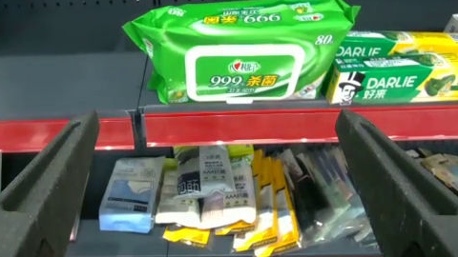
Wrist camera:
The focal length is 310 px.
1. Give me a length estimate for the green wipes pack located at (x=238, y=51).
199 mm.
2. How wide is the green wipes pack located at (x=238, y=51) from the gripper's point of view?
112 mm.
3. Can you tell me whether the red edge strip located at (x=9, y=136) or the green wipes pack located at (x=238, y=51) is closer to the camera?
The green wipes pack.
